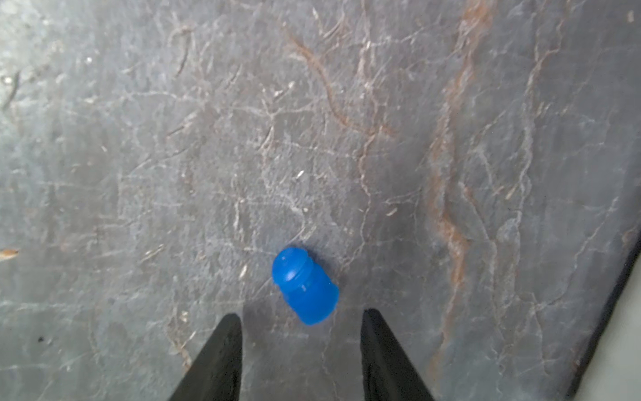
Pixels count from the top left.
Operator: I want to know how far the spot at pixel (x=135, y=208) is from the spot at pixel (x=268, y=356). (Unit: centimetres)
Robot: 7cm
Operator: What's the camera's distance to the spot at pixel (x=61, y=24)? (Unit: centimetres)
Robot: 7cm
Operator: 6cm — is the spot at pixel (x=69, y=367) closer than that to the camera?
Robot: nope
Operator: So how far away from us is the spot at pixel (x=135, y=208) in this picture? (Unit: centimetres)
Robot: 9cm
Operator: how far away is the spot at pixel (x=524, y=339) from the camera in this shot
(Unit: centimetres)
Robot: 16cm
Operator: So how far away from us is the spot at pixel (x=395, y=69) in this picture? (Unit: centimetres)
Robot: 10cm
